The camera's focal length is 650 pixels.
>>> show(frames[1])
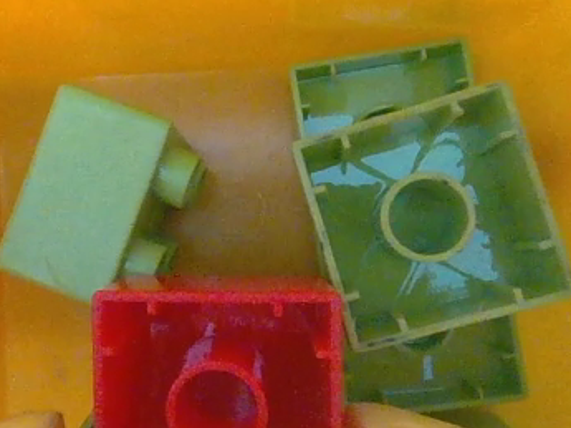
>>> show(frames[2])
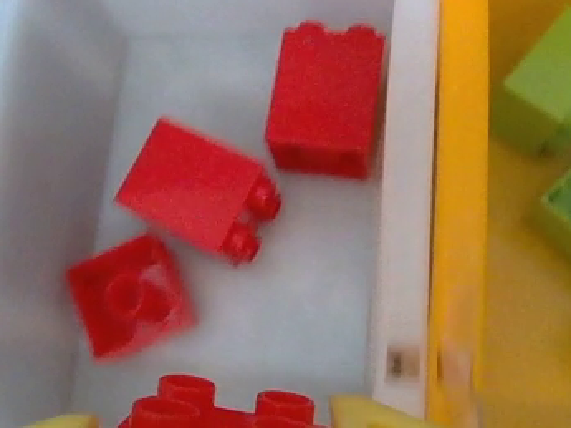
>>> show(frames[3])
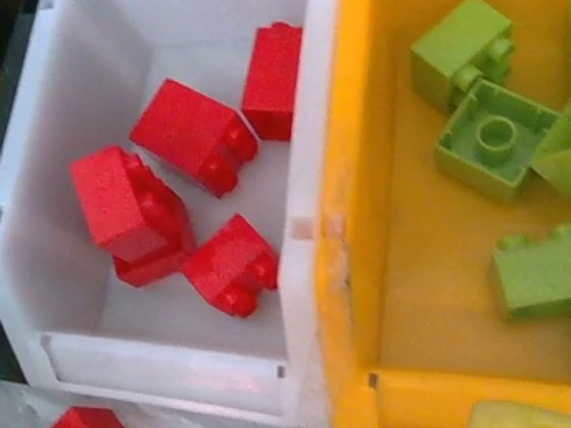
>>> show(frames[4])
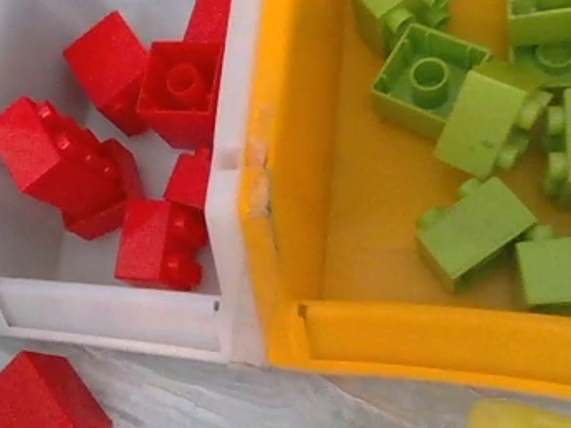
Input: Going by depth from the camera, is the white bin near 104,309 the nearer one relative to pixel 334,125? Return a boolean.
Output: true
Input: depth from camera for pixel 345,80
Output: 10.7 inches
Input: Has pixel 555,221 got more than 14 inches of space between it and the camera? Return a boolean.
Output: false
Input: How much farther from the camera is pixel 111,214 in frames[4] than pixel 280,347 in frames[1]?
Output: 6.6 inches
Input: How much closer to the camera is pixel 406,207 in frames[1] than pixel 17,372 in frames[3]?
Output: 5.5 inches
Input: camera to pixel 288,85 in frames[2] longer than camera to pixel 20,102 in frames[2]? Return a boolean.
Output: true
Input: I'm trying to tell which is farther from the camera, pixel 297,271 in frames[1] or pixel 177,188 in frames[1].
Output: pixel 297,271 in frames[1]
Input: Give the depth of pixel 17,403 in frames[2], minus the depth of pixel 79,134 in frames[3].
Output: -3.1 inches
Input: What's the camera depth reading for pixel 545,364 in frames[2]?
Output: 8.0 inches
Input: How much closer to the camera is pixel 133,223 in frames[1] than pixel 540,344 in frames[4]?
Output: 3.6 inches
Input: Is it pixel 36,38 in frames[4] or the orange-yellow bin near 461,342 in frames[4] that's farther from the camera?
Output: pixel 36,38 in frames[4]
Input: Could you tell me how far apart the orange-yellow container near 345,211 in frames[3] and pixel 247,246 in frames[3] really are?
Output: 2.5 inches
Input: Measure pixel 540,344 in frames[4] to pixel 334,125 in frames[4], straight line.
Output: 4.5 inches
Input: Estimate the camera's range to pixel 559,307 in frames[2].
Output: 8.1 inches
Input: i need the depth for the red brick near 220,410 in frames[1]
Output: 3.7 inches
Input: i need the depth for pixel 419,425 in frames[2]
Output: 3.3 inches
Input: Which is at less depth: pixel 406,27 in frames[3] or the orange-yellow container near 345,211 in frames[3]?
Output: the orange-yellow container near 345,211 in frames[3]
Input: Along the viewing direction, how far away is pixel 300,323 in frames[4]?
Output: 8.0 inches
